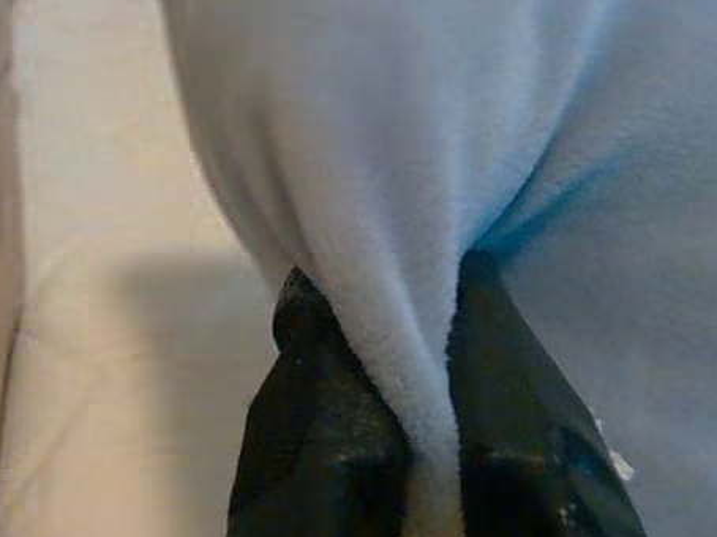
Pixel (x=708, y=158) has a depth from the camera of 9.7 cm.
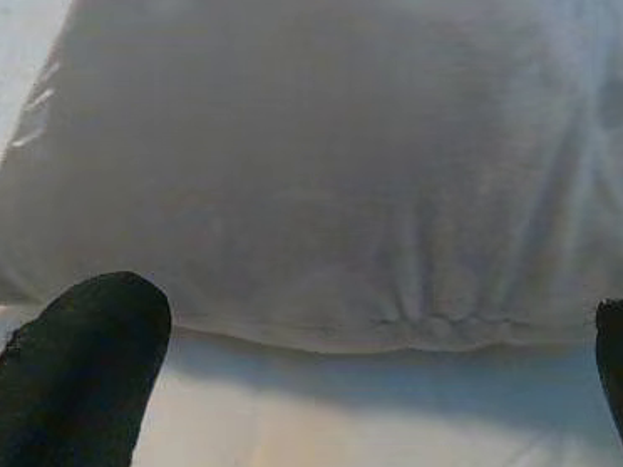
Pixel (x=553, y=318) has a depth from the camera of 19.0 cm.
